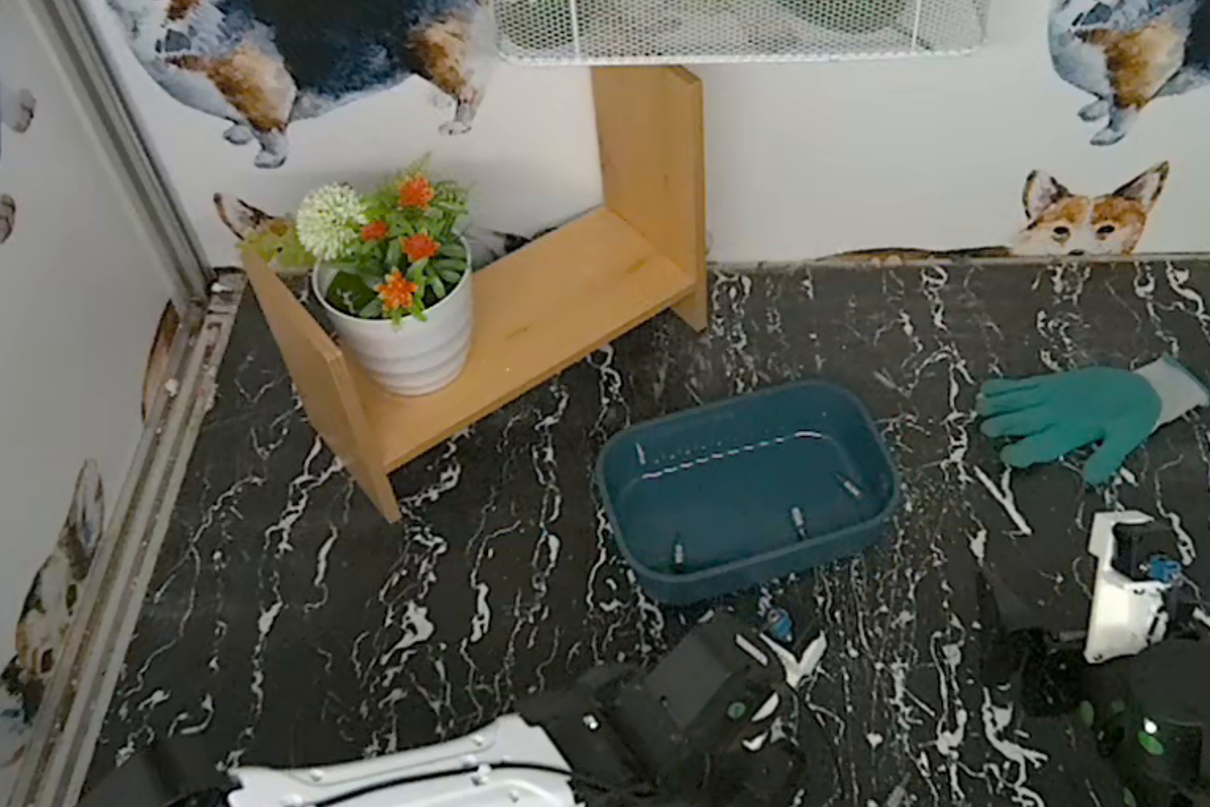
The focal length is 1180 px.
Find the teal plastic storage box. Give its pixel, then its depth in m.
(702, 495), 1.076 m
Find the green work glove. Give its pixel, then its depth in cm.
(1112, 412), 110.4 cm
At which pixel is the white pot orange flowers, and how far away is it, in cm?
(392, 278), 94.3 cm
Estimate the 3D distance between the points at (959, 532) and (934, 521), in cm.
2.4
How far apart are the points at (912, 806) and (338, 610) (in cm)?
49.5
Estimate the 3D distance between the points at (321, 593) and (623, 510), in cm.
26.6
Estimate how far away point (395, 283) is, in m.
0.943
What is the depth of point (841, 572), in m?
1.011
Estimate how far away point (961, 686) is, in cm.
94.4
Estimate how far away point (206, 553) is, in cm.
102.6
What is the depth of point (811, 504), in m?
1.053
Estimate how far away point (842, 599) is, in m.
0.996
